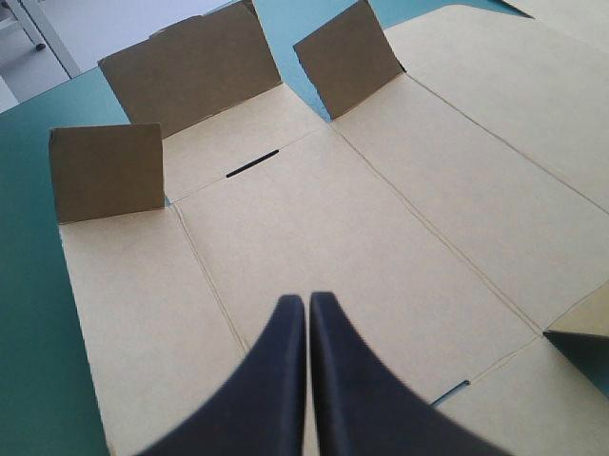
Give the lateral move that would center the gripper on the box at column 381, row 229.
6.9 cm to the right.

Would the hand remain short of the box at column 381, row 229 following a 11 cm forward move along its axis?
Yes.

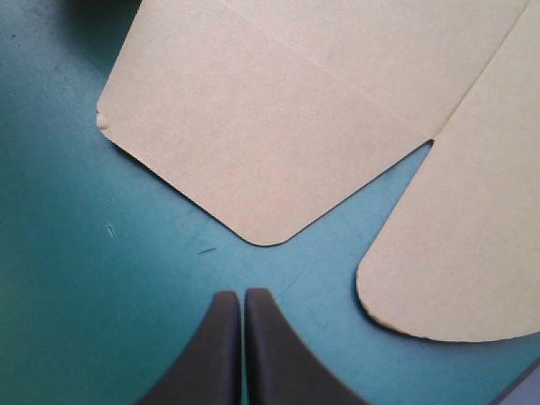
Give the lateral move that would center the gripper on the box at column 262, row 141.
1.4 cm to the right.

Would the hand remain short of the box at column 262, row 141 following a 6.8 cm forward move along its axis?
Yes.

